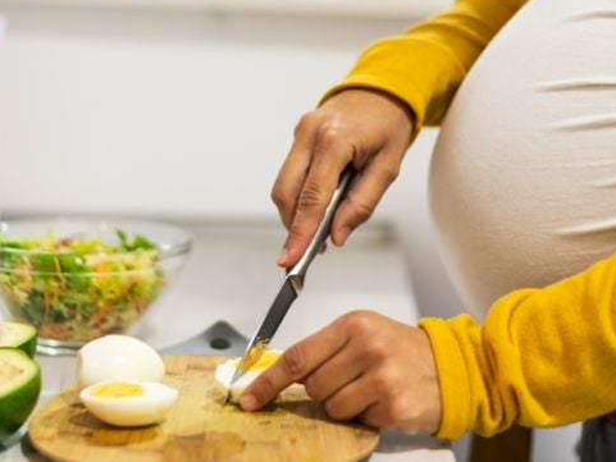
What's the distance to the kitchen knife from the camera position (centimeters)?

133 cm

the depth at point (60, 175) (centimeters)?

215 cm

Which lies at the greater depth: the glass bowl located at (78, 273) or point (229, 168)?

point (229, 168)

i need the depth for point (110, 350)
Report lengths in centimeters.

130 cm

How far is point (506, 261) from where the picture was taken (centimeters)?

141 cm

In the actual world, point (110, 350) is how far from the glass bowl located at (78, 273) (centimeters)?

19 cm

